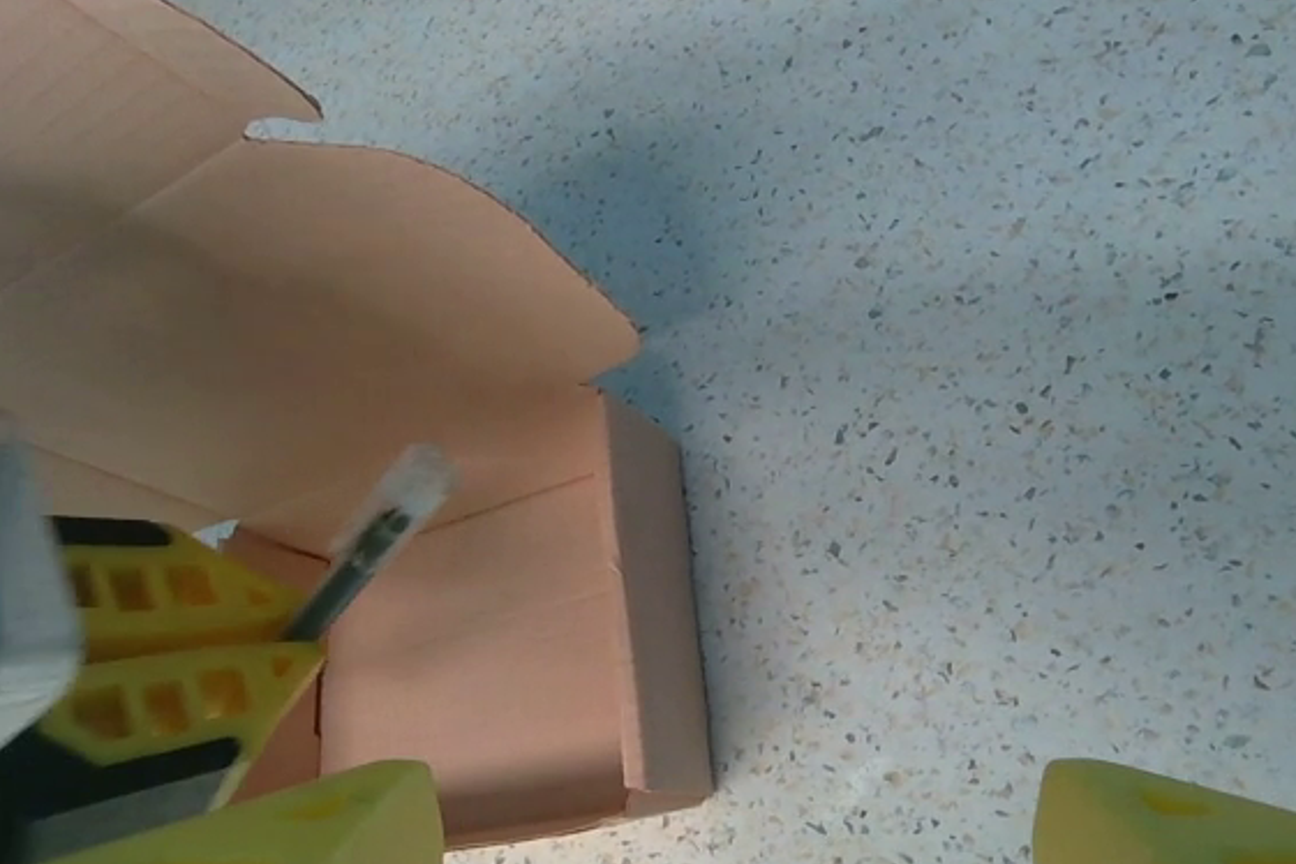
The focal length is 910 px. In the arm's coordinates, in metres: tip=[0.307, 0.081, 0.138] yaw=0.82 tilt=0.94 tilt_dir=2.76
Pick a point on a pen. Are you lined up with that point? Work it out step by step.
Pen: at (373, 530)
Where the gripper would land, going straight down: (994, 820)
Error right in the image ~ -0.112 m
Error up in the image ~ 0.061 m
Image right, in the arm's axes = (cos(yaw), sin(yaw)) = (cos(0.82), sin(0.82)) = (0.682, 0.731)
Image up, in the arm's axes = (-sin(yaw), cos(yaw)) = (-0.731, 0.682)
Move = error right * image right + error up * image up = -0.112 * (0.682, 0.731) + 0.061 * (-0.731, 0.682) = (-0.121, -0.040) m
Target = tip + move = (0.307, 0.081) + (-0.121, -0.040) = (0.186, 0.041) m
Distance to move = sqrt((-0.121)**2 + (-0.040)**2) = 0.127 m
Lined up (within 0.02 m)? 0.127 >= 0.02, so no
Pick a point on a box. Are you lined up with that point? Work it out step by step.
Box: at (509, 622)
Where the gripper would land, going straight down: (994, 820)
Error right in the image ~ -0.139 m
Error up in the image ~ 0.059 m
Image right, in the arm's axes = (cos(yaw), sin(yaw)) = (cos(0.82), sin(0.82)) = (0.682, 0.731)
Image up, in the arm's axes = (-sin(yaw), cos(yaw)) = (-0.731, 0.682)
Move = error right * image right + error up * image up = -0.139 * (0.682, 0.731) + 0.059 * (-0.731, 0.682) = (-0.138, -0.061) m
Target = tip + move = (0.307, 0.081) + (-0.138, -0.061) = (0.169, 0.020) m
Distance to move = sqrt((-0.138)**2 + (-0.061)**2) = 0.151 m
Lined up (within 0.02 m)? 0.151 >= 0.02, so no
